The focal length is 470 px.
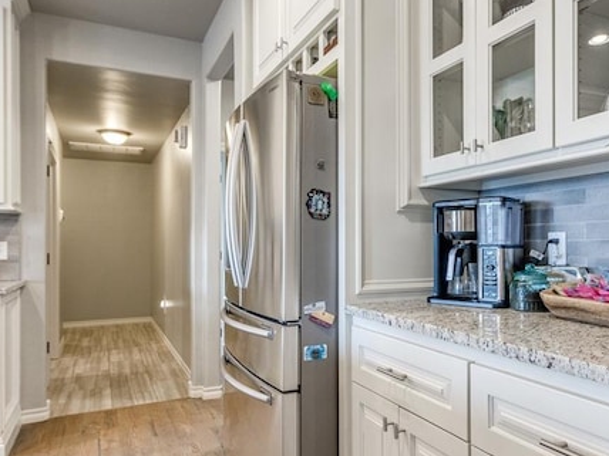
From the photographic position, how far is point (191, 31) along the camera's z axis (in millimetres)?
3601

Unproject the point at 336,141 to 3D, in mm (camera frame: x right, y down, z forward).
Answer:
(123, -316, 1712)

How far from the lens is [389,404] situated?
1.41 m

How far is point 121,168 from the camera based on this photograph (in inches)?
286

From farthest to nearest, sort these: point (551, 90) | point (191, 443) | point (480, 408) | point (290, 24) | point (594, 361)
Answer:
point (191, 443) > point (290, 24) > point (551, 90) > point (480, 408) > point (594, 361)

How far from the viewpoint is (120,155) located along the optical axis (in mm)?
6874

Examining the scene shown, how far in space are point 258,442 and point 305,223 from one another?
883 millimetres

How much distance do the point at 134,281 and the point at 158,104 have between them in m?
3.63

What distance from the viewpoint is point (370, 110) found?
5.58ft

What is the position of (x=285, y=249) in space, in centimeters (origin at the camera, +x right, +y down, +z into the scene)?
(-6, 8, 163)

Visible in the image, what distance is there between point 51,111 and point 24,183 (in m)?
1.85

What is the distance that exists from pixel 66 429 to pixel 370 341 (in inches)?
97.9

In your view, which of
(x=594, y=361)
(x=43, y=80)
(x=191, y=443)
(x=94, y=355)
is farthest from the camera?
(x=94, y=355)

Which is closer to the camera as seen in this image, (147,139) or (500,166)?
(500,166)

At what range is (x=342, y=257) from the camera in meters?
1.67

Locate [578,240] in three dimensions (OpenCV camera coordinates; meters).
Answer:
(0.89, 0.04, 1.44)

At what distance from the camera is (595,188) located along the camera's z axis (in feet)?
4.56

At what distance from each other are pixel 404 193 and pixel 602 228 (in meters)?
0.66

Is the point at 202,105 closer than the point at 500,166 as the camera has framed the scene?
No

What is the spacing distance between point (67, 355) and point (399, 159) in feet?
15.4

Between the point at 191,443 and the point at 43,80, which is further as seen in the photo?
the point at 43,80

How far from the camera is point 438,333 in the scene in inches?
45.7

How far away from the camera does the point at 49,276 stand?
4.65 m
